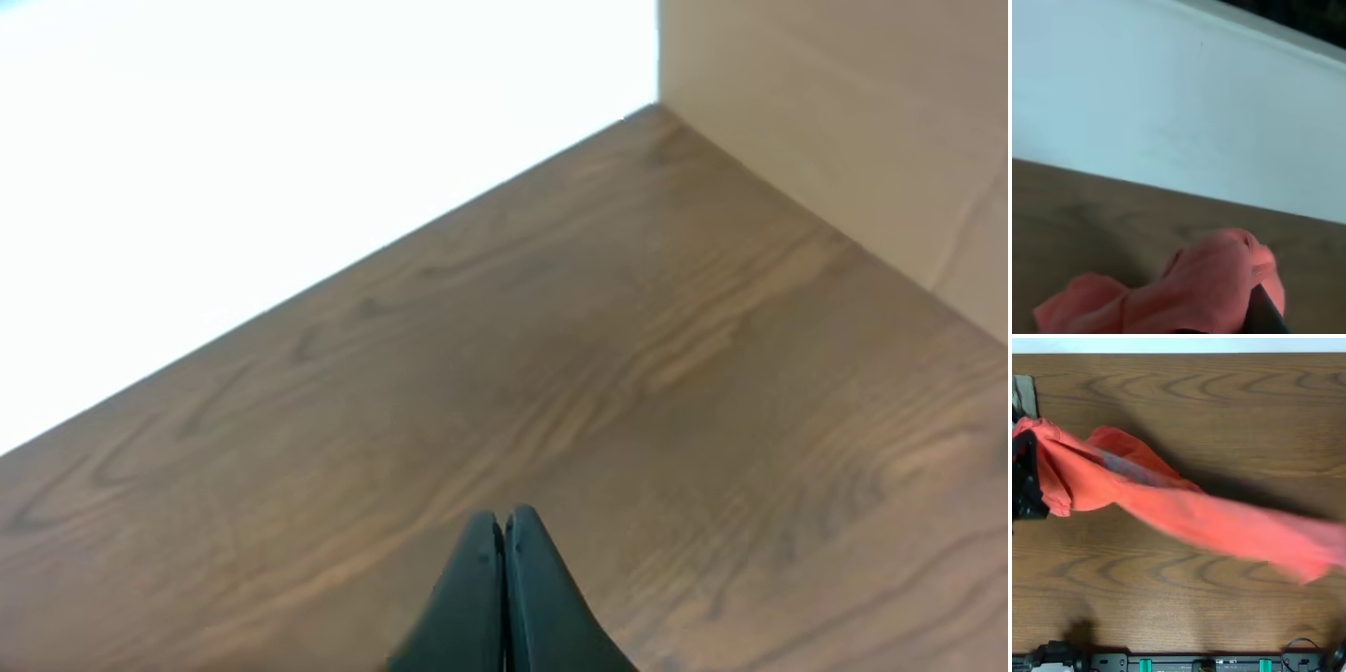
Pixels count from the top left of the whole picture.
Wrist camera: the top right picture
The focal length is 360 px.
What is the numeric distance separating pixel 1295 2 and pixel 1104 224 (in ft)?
1.639

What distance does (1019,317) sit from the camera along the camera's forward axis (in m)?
0.518

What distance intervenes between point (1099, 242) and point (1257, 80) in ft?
1.253

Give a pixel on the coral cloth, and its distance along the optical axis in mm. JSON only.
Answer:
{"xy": [1206, 280], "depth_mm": 82}

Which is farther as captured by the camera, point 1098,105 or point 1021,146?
point 1021,146

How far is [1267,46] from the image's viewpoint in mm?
559

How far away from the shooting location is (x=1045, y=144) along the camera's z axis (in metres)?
0.692

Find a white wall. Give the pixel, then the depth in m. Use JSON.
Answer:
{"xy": [1206, 113], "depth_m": 0.643}

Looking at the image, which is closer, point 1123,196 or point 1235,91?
point 1235,91

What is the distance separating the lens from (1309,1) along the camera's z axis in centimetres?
57.5

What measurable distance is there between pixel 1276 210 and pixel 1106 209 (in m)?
0.380

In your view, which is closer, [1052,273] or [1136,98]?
[1052,273]

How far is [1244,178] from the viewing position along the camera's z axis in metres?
0.746

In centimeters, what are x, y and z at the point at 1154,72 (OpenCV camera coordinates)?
(-3.8, -15.1, 59.4)

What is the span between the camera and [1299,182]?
75.5cm

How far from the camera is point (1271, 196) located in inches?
30.85

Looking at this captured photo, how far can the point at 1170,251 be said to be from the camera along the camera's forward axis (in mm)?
661

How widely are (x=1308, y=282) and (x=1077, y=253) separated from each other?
43.7 centimetres

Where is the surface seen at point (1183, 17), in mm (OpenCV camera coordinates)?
(9, -220, 537)
